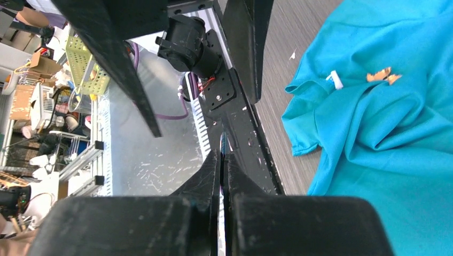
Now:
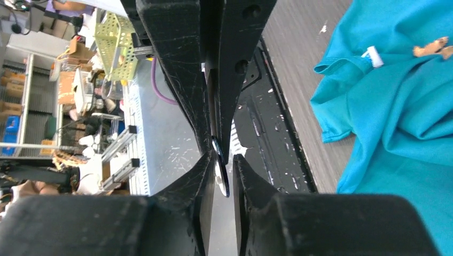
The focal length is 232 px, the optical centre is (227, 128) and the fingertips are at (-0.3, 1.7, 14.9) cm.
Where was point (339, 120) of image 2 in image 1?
[307, 134]
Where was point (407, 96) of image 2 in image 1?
[363, 113]
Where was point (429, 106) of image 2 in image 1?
[381, 122]
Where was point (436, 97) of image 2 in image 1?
[385, 115]
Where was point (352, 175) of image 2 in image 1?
[320, 183]
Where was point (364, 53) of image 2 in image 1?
[327, 76]
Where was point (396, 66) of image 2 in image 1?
[353, 88]
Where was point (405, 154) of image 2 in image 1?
[364, 164]
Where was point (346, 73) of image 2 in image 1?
[313, 93]
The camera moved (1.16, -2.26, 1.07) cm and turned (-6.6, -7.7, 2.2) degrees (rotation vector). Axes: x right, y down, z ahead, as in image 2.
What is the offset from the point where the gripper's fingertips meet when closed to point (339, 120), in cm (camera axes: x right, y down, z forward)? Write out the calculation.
Same point in image 1: (307, 134)
Lens distortion: small
Corrected for the turn = (307, 134) rotated by (6.6, 7.7, -2.2) degrees = (344, 103)
Shift in y = 103 − 120 = -17 px
Pixels from centre = 103 − 128 = -25 px
Depth = (focal length × move down − pixels from centre × move ahead) ÷ shift = (232 × (-2.26) − (-25) × 1.07) ÷ (-17) = (-524.32 − (-26.75)) ÷ (-17) = -497.57 ÷ (-17) = 29.3 cm
Right of the camera = (x − centre x) × depth ÷ focal length = (339 − 227) × 29.3 ÷ 232 = 14.1 cm
Down from the camera = (y − centre y) × depth ÷ focal length = (120 − 128) × 29.3 ÷ 232 = -1.0 cm
Offset = (right, down, depth) − fingertips = (14.1, -1.0, 29.3) − (-0.3, 1.7, 14.9) = (14.4, -2.7, 14.4) cm
If I closed now, would that point be between the fingertips? no
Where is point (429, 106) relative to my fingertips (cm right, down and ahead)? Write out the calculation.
Same point in image 1: (381, 122)
Lens distortion: small
Corrected for the turn = (381, 122) rotated by (6.6, 7.7, -2.2) degrees = (432, 86)
Shift in y = 86 − 106 = -20 px
Pixels from centre = 86 − 128 = -42 px
Depth = (focal length × move down − pixels from centre × move ahead) ÷ shift = (232 × (-2.26) − (-42) × 1.07) ÷ (-20) = (-524.32 − (-44.94)) ÷ (-20) = -479.38 ÷ (-20) = 24.0 cm
Right of the camera ≈ 21.2 cm
Down from the camera ≈ -2.3 cm
Offset = (right, down, depth) − fingertips = (21.2, -2.3, 24.0) − (-0.3, 1.7, 14.9) = (21.5, -4.0, 9.1) cm
If I closed now, would that point be between the fingertips? no
